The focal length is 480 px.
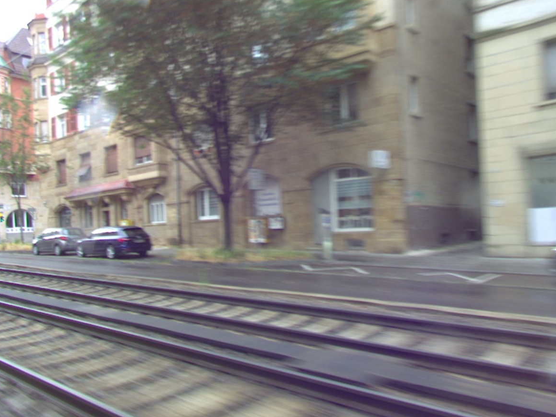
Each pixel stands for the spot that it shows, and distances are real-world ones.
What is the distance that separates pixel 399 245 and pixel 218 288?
28.1 feet

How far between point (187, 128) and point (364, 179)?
25.4 ft

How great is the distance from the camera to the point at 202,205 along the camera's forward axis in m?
25.1

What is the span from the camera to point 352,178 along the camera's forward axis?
63.9 ft

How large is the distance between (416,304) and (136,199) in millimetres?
22348

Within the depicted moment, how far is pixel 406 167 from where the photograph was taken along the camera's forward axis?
17.5m

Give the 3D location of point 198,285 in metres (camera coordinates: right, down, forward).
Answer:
(-1.85, 1.75, 11.08)

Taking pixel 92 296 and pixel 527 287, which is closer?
pixel 527 287

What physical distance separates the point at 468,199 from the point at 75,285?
17211 mm

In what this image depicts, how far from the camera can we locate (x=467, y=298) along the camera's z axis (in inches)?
352

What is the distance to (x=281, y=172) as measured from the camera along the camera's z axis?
2052 centimetres

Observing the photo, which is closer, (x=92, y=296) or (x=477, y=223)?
(x=92, y=296)

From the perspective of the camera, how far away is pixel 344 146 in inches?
726

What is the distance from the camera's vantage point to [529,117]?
14.2m

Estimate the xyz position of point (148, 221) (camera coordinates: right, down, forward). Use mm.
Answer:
(-7530, 771, 27684)

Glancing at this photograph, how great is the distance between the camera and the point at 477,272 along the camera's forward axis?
1250cm

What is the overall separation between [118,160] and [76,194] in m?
5.09

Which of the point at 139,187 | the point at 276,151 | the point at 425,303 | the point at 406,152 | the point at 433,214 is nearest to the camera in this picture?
the point at 425,303

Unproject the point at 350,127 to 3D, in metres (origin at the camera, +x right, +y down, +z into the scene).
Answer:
(2.31, -2.47, 15.12)

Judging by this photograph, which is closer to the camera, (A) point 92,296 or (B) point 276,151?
(A) point 92,296

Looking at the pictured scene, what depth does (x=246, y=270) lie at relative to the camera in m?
15.3

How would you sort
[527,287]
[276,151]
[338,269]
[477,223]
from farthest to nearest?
[477,223]
[276,151]
[338,269]
[527,287]

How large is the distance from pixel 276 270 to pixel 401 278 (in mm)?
4328
